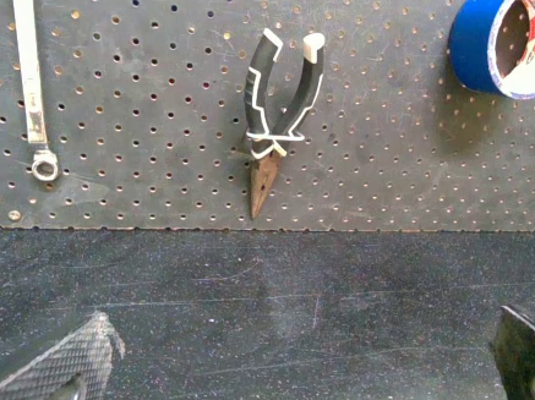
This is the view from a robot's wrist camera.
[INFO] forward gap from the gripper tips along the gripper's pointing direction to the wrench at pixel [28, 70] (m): 0.199
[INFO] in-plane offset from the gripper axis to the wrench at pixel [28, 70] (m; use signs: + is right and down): [-0.197, -0.025]
